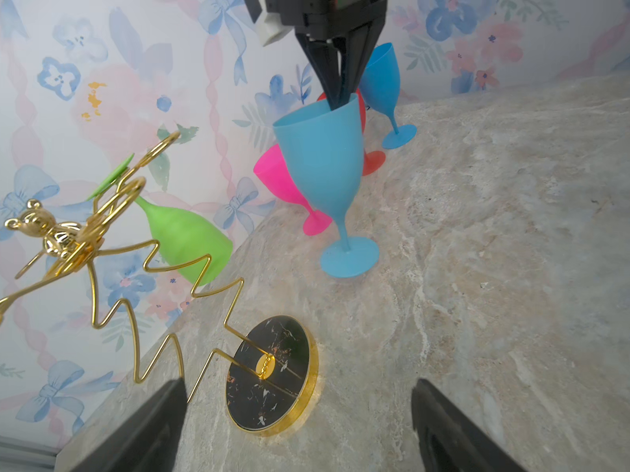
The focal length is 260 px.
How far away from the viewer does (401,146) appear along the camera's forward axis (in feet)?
1.920

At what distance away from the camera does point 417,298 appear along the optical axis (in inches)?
13.89

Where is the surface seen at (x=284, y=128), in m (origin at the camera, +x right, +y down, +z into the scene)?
(-0.030, -0.093, 0.247)

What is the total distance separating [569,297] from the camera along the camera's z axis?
0.276 meters

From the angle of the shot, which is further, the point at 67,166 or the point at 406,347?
the point at 67,166

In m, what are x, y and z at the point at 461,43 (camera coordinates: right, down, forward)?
(0.306, -0.379, 0.591)

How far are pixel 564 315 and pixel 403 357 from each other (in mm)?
156

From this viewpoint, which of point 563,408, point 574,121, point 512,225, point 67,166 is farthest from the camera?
point 67,166

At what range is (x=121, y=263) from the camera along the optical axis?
0.567m

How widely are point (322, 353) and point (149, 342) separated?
20.20 inches

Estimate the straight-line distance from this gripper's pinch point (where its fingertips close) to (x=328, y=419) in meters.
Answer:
0.268

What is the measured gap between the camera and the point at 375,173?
1.877 ft

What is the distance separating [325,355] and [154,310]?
0.489 meters

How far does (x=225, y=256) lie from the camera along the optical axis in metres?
0.373

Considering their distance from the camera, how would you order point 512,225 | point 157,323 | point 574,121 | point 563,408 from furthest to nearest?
point 157,323, point 574,121, point 512,225, point 563,408

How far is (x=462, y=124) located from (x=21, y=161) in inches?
31.99

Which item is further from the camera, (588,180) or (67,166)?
(67,166)

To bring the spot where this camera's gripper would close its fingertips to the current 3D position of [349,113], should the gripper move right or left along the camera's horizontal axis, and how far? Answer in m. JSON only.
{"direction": "right", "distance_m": 0.037}

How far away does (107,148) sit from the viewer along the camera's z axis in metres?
0.512

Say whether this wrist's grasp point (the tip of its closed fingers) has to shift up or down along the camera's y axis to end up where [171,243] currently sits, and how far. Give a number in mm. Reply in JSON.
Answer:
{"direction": "up", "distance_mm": 44}

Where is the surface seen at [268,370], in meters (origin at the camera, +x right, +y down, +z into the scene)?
(-0.068, 0.182, 0.374)

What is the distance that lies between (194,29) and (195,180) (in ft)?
0.964

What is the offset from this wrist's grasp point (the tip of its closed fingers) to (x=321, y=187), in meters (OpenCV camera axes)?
(0.013, -0.098, 0.174)

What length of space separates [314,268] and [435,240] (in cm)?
20.4

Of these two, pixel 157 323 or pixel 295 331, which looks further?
pixel 157 323

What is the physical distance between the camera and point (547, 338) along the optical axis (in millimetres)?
264

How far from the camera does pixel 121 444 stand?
0.060 m
